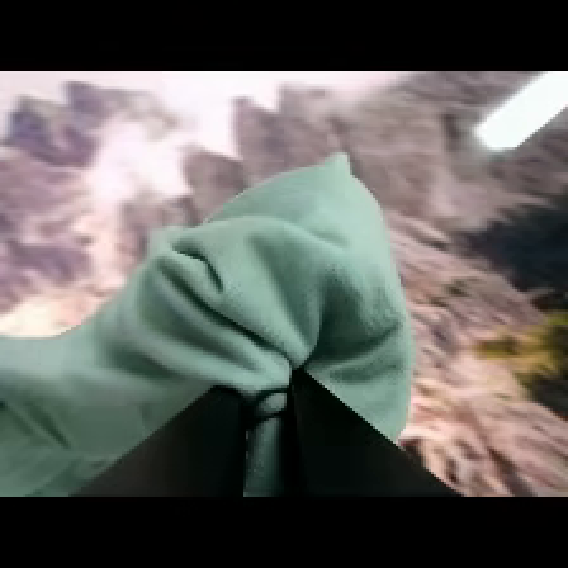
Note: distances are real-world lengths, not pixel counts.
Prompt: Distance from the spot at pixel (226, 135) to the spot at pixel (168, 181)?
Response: 69 millimetres.

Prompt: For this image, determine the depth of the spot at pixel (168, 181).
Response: 510 millimetres.

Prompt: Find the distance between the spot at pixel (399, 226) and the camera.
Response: 531 millimetres.

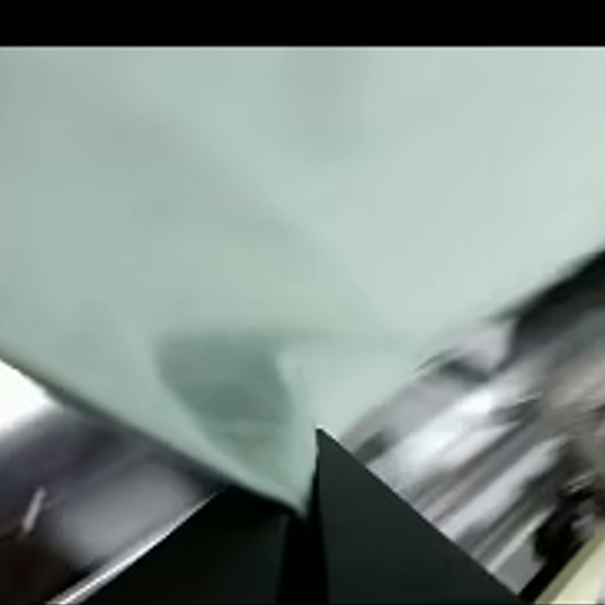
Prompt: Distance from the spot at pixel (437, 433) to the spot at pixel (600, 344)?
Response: 202 millimetres.

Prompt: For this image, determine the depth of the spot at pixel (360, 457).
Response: 381 millimetres.

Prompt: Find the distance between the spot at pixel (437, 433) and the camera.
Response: 440 millimetres.

